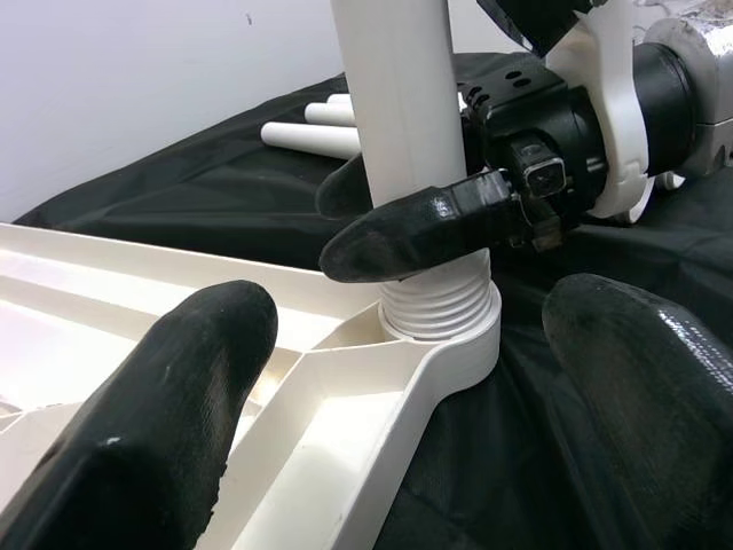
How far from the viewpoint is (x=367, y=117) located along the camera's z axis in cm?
14.0

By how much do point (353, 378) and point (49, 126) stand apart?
47.6 centimetres

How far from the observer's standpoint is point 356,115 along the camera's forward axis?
14.4cm

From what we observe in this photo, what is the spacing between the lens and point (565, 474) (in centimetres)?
16.3

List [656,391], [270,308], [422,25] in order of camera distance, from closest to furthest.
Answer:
[656,391]
[270,308]
[422,25]

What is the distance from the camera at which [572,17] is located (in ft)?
0.405

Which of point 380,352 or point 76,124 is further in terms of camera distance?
point 76,124

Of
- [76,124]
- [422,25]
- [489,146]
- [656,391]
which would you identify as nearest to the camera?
[656,391]

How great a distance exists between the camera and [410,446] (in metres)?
0.178

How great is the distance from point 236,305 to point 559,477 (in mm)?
137

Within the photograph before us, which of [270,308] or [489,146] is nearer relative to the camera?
[270,308]

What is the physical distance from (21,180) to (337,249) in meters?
0.480

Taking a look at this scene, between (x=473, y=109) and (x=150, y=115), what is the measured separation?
507mm

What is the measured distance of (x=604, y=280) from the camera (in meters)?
0.087

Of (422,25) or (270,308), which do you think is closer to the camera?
(270,308)

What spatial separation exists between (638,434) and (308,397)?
0.478ft

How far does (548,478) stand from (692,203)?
199mm

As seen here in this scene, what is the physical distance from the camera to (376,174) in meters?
0.149

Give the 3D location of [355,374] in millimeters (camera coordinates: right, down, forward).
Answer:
(-7, 43, 197)

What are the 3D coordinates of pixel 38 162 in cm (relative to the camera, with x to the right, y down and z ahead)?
(-34.8, -11.5, 48.1)

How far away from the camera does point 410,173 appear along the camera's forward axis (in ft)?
0.470

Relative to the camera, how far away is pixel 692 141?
157 mm

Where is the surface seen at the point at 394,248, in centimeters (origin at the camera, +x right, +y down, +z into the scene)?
(0.7, -0.8, 14.4)
